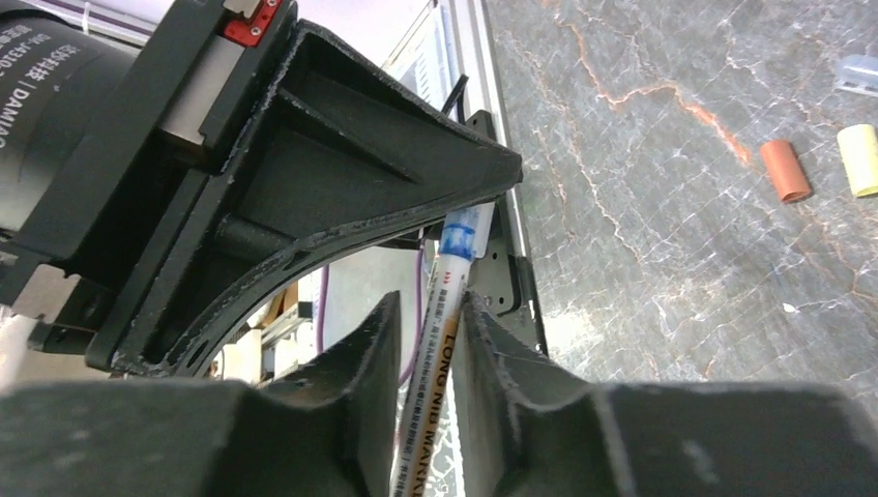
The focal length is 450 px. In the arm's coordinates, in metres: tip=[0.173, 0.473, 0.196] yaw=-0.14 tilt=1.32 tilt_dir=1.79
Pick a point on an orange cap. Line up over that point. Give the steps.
Orange cap: at (782, 163)
Going straight down, the gripper lands at: (432, 300)
Gap right in the image ≈ 0.058 m
Gap up in the image ≈ 0.076 m
Image right, in the arm's axes = (cos(yaw), sin(yaw)) = (cos(-0.14), sin(-0.14)) = (0.990, -0.140)
Image up, in the arm's axes = (-sin(yaw), cos(yaw)) = (0.140, 0.990)
Move = gap right × image right + gap up × image up = 0.058 × (0.990, -0.140) + 0.076 × (0.140, 0.990) = (0.068, 0.067) m
New position = tip + move = (0.173, 0.473) + (0.068, 0.067) = (0.241, 0.540) m
Distance to move = √(0.068² + 0.067²) = 0.095 m
Lined up before the move (within 0.02 m)? 0.095 ≥ 0.02, so no
